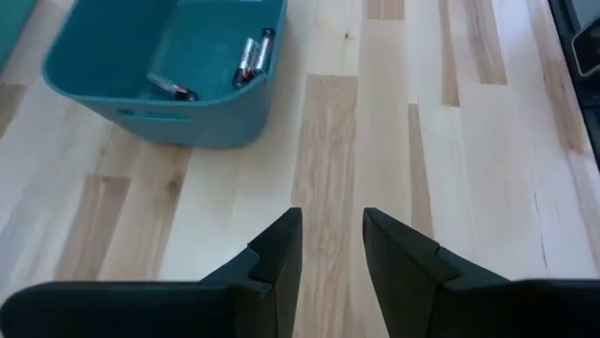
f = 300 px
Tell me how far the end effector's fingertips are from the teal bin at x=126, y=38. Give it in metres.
0.253
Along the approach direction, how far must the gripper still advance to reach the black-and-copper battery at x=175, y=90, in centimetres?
17.3
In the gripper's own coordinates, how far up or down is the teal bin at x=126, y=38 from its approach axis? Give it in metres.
up: 0.074
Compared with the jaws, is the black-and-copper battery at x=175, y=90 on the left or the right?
left
